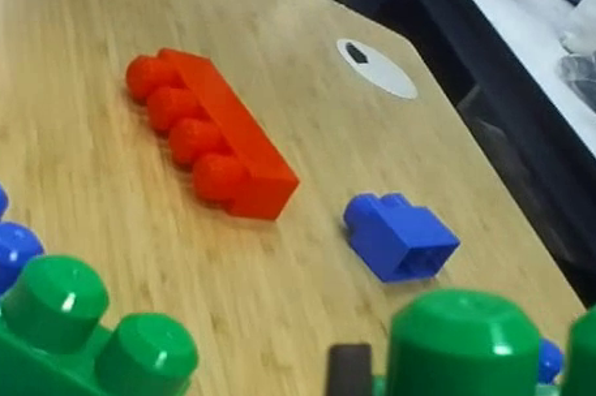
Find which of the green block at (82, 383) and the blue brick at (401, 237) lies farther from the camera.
The blue brick.
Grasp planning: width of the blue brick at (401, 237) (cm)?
7.3 cm.
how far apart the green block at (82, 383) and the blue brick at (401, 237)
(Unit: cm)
33.5 cm.
